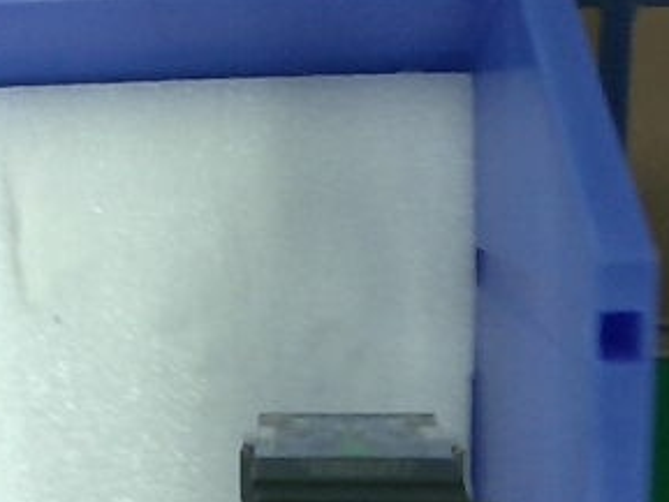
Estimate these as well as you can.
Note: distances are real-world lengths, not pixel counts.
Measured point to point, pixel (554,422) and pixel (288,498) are 9 cm apart.
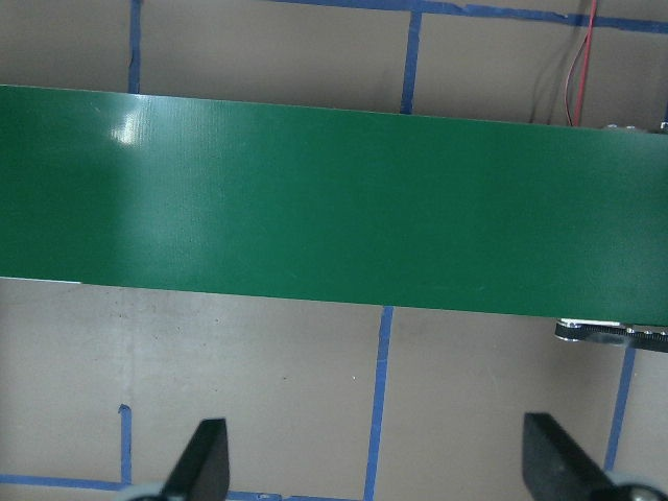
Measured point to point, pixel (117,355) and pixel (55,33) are 30 cm apart.
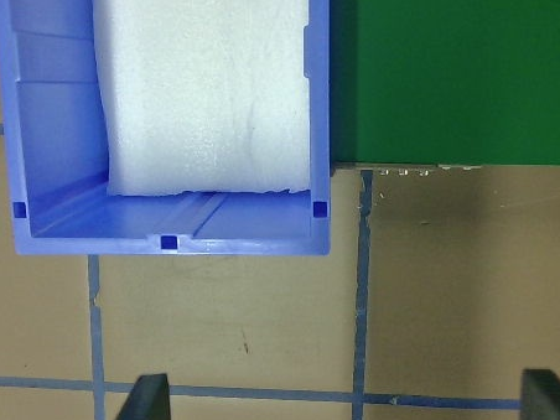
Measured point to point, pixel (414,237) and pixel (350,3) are 21 cm apart.
